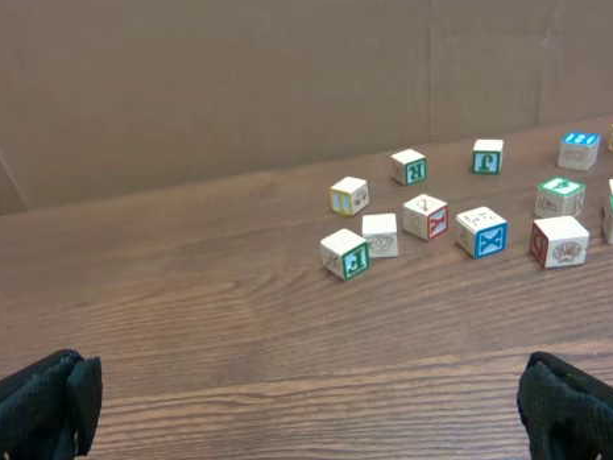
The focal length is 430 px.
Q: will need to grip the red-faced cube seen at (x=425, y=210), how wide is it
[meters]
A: 0.040 m
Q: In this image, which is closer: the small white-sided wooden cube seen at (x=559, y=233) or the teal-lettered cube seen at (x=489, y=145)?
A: the small white-sided wooden cube
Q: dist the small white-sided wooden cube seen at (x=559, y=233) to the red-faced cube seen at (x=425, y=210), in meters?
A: 0.110 m
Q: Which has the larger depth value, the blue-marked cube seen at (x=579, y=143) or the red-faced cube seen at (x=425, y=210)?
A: the blue-marked cube
